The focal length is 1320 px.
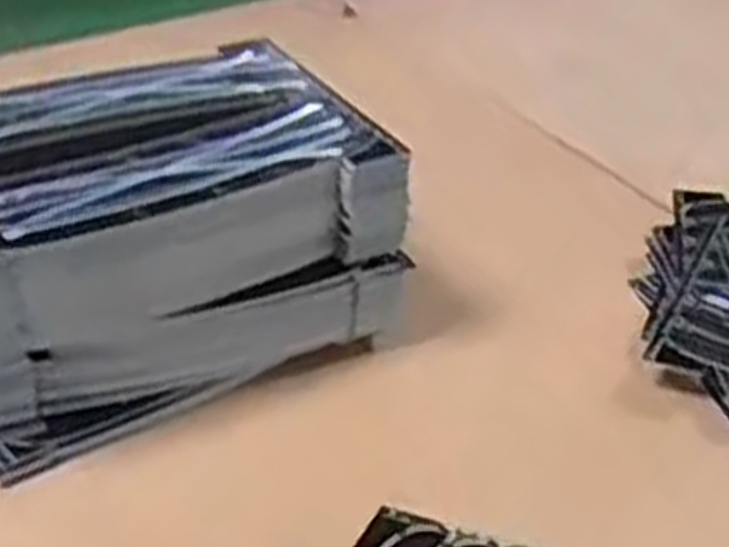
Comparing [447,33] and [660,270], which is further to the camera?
[447,33]

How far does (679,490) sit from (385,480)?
0.102 meters

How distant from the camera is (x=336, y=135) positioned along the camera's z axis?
1.580 ft

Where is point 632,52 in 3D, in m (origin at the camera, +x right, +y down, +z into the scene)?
(0.152, -0.125, 0.742)

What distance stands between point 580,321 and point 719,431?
0.296ft

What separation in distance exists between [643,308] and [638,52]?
25.5 cm

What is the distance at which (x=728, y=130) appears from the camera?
2.248 ft

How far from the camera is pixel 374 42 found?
753mm

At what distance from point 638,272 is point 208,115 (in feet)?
0.632

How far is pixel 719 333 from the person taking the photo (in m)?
0.491

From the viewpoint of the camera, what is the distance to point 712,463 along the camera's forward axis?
1.487 feet

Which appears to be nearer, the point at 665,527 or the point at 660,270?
the point at 665,527

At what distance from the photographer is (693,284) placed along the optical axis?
20.68 inches

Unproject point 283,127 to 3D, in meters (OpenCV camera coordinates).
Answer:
(-0.030, -0.054, 0.492)

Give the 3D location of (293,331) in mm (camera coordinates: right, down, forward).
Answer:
(-26, 22, 494)

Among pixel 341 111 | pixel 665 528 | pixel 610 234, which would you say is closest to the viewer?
pixel 665 528

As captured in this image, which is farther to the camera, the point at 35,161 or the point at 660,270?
the point at 660,270

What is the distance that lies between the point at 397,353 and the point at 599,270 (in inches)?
4.16

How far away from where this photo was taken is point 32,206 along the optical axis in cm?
43.8

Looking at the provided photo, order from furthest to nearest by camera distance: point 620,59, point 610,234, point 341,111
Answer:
point 620,59 → point 610,234 → point 341,111

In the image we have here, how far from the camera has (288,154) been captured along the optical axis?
1.540 feet

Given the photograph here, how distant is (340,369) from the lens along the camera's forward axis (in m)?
0.509

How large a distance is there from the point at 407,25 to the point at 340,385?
0.331 metres
